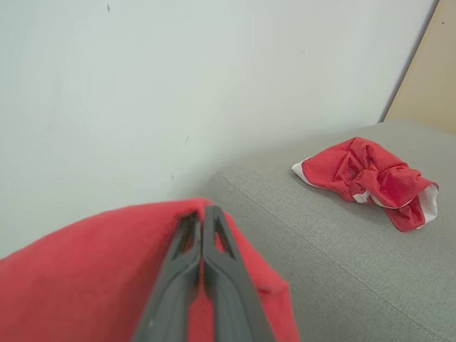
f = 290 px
Width-wise, the red garment at column 354, row 169 comes in at 107 mm.
The red garment at column 354, row 169 sits 546 mm from the camera.
